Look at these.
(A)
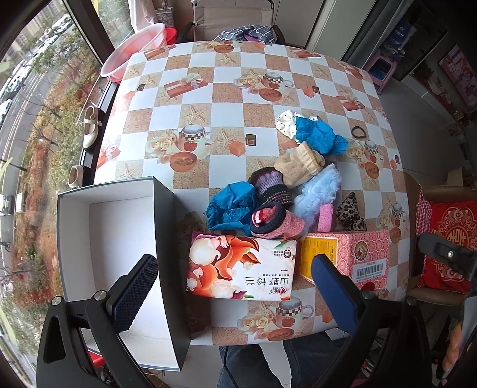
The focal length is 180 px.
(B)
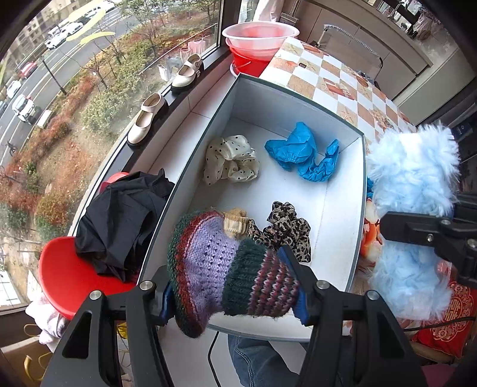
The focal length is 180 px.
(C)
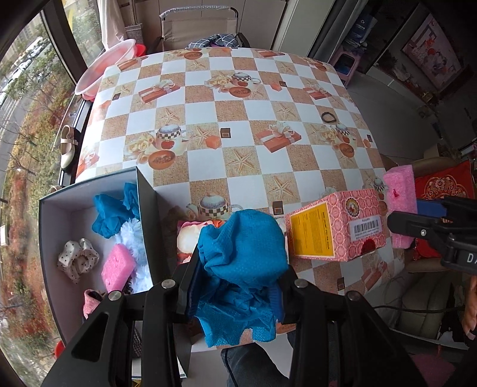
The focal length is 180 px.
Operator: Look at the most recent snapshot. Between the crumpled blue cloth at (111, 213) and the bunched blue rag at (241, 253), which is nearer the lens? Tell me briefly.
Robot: Going with the bunched blue rag.
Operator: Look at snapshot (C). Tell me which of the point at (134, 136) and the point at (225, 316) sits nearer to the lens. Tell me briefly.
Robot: That's the point at (225, 316).
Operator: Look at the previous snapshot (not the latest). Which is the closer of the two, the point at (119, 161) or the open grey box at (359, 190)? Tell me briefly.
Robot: The open grey box at (359, 190), by the look of it.
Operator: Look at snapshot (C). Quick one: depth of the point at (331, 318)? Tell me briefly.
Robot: Around 6.4 centimetres.
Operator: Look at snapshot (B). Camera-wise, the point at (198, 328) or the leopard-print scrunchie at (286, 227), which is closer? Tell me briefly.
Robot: The point at (198, 328) is closer.
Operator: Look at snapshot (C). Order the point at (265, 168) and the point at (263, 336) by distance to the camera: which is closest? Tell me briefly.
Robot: Pretty sure it's the point at (263, 336).
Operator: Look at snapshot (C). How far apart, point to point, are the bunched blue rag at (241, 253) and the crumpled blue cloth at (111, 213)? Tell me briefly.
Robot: Just about 23.4 centimetres.
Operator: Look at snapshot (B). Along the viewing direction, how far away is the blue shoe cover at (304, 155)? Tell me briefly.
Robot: Looks like 24.1 centimetres.
